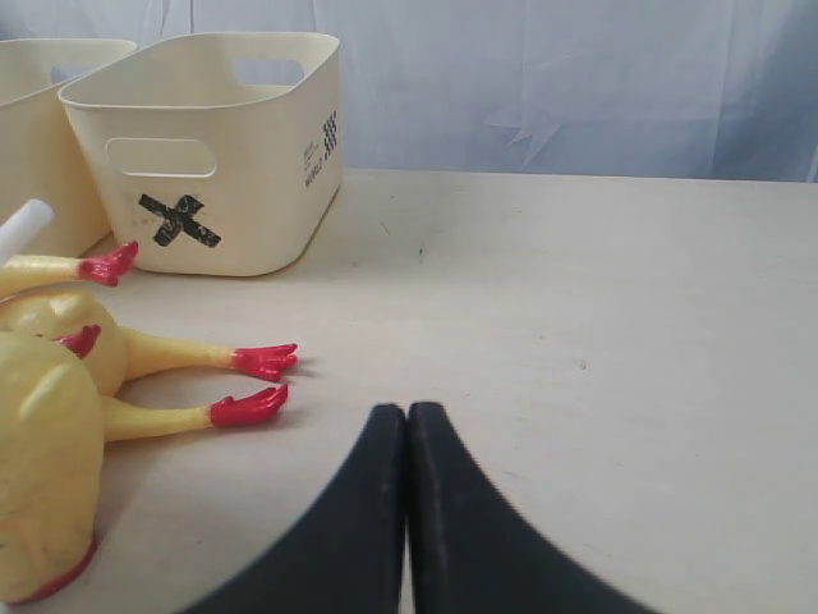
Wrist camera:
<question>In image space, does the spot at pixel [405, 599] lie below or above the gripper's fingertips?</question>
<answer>below</answer>
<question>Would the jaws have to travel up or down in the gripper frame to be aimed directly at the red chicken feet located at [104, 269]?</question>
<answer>down</answer>
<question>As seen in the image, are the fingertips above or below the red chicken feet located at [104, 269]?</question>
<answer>below</answer>
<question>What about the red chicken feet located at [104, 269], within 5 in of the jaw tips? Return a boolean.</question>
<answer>false</answer>
